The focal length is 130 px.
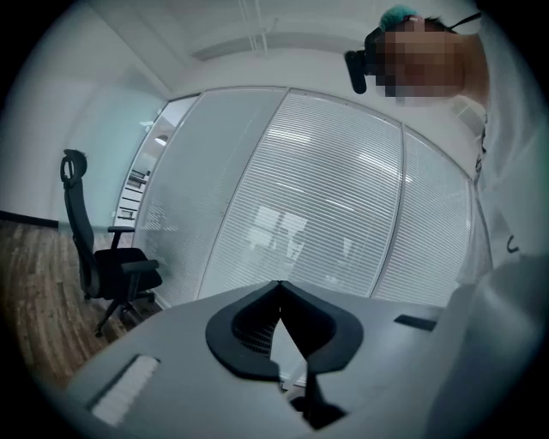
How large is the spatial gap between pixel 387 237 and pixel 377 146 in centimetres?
68.1

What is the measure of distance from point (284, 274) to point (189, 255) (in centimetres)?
74.6

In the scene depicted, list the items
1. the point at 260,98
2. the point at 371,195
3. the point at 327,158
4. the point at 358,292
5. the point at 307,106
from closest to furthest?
the point at 358,292, the point at 371,195, the point at 327,158, the point at 307,106, the point at 260,98

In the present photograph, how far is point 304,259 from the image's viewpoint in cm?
74.6

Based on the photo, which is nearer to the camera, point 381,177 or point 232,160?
point 381,177

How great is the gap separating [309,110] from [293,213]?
905 mm

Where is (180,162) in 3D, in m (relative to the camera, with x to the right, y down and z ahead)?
(-0.920, -0.544, 1.036)

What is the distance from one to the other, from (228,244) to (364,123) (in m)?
1.417

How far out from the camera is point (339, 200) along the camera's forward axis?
0.759 m

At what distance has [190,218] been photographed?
925 millimetres

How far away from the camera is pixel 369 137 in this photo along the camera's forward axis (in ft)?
2.537

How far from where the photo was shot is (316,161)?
81.6cm

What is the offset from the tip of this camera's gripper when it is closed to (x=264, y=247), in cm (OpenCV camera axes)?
(-7.5, 12.9, 68.6)

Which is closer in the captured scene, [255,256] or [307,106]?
[255,256]

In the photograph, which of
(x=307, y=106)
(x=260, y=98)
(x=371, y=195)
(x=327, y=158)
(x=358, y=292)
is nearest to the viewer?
(x=358, y=292)

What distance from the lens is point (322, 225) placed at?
755mm

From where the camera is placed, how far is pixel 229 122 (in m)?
0.995

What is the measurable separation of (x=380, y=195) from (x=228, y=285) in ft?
3.894

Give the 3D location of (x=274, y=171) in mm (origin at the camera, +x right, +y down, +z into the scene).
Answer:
(-9, -318, 854)

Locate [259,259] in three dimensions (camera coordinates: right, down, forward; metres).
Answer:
(-0.100, 0.259, 0.790)

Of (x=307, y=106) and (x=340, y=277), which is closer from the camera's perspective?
(x=340, y=277)

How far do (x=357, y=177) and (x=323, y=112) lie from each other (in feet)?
2.076

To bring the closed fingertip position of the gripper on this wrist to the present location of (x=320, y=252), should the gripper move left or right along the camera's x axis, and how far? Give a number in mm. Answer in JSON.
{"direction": "right", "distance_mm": 261}

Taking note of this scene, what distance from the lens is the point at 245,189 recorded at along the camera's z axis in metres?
0.870

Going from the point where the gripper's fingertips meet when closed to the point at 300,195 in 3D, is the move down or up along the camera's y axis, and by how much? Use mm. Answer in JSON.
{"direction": "up", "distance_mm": 196}

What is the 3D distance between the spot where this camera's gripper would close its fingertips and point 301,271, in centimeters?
70.0

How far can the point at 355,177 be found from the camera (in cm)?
75.9
